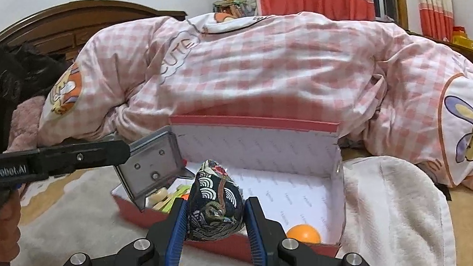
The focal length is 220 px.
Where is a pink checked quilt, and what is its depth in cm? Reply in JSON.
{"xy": [270, 70], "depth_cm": 30.8}
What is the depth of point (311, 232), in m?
0.184
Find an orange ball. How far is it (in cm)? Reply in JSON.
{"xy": [302, 234], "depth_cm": 18.4}
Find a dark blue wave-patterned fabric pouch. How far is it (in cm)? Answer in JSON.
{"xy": [215, 211], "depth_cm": 9.9}
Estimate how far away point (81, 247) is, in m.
0.232
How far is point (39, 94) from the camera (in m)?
0.455
